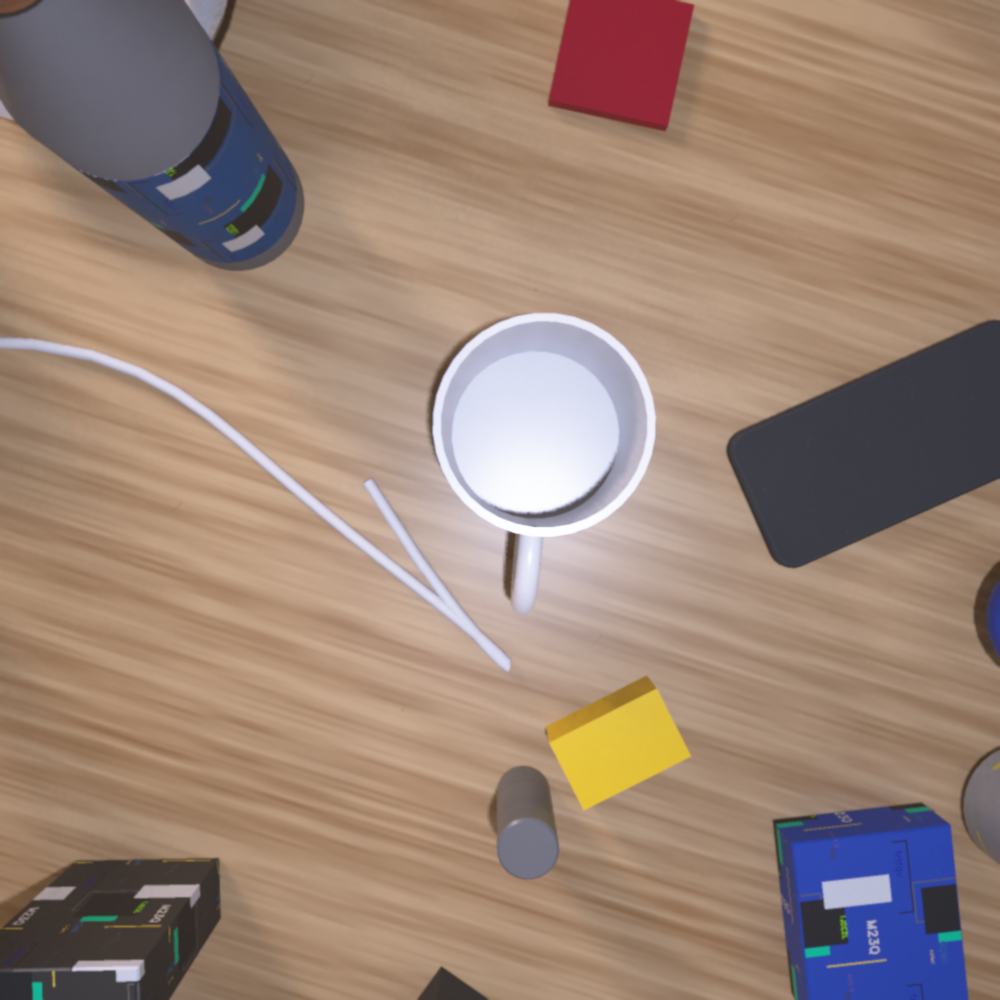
- From the block at (616, 742), how far is point (529, 565)? Give it in inches. A rough figure will do.
- Estimated: 4 inches.
- Straight-line distance, the box at (871, 905) to the cylinder at (526, 824)? Give it in inches. A rough figure will do.
- Somewhere around 7 inches.
- The block at (616, 742) — depth? Give it in inches. A rough figure will do.
- Looks like 14 inches.
- What is the Euclidean distance between point (186, 979) and point (134, 127)? Give it in inches. A rough figure will do.
- Best guess: 15 inches.
